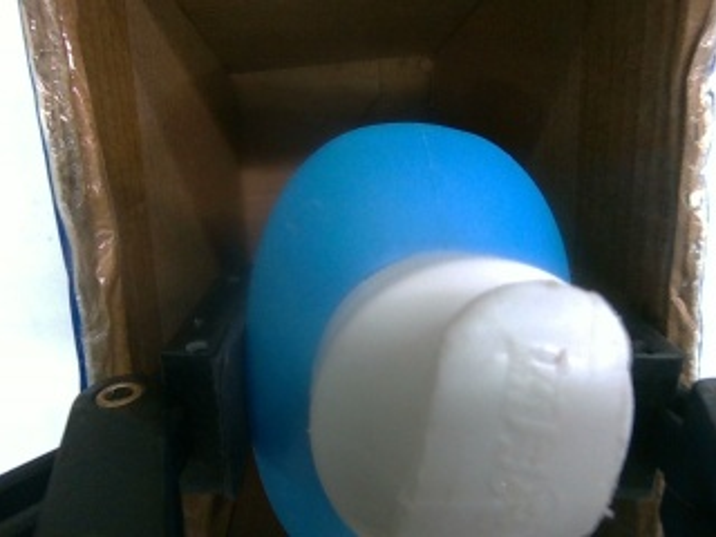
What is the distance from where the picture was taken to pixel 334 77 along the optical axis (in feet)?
0.732

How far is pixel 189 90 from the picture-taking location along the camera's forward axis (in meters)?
0.133

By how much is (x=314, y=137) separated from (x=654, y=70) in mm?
165

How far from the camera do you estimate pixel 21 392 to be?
0.241 m

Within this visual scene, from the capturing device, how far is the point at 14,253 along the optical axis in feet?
0.757

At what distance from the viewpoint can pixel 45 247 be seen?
23.1cm

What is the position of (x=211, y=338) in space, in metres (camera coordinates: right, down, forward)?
(-0.022, 0.011, 0.073)

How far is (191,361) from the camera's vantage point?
2.68 inches

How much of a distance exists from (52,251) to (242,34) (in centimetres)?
14.8

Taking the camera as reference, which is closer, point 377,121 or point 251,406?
point 251,406

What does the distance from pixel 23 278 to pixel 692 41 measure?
269 millimetres

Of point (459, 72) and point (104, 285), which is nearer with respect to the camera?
point (104, 285)

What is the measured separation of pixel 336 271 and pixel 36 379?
0.238 m

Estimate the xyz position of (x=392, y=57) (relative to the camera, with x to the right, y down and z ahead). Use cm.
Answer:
(1.5, -9.4, 21.5)

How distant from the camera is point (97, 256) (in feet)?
0.230

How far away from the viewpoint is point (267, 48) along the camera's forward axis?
0.183m

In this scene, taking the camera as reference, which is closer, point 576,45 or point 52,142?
point 52,142
